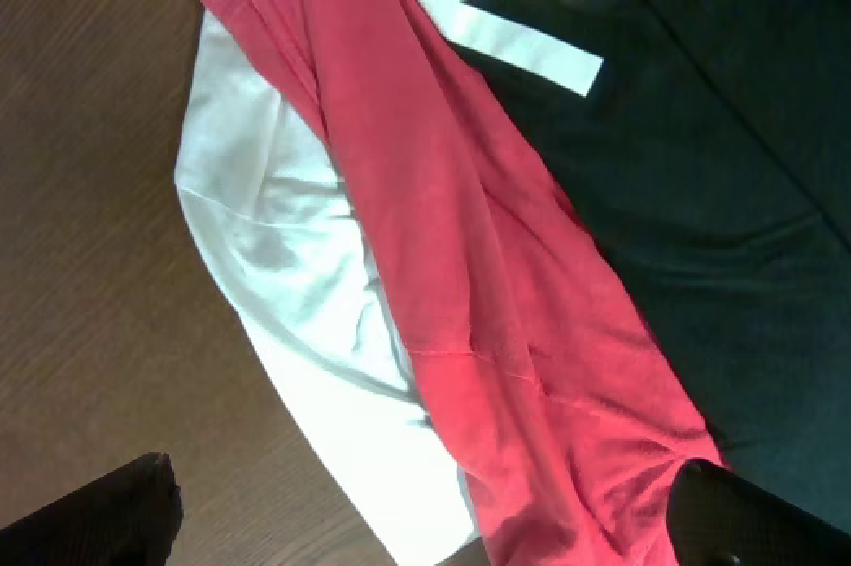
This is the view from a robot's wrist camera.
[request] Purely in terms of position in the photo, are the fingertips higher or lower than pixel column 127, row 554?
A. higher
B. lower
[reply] A
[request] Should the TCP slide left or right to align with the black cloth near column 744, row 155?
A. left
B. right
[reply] B
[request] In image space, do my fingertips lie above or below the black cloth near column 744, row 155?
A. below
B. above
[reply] A
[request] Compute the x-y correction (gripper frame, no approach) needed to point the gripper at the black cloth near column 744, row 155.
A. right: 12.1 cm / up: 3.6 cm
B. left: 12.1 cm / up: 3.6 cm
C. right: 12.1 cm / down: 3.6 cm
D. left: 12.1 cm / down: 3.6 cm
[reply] A
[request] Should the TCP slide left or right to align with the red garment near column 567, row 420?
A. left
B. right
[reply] B
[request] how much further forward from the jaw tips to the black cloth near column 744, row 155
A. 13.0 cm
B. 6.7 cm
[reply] A
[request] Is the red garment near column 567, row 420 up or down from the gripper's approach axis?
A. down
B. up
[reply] A
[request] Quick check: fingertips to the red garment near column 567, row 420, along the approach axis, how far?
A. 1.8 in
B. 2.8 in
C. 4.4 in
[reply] C
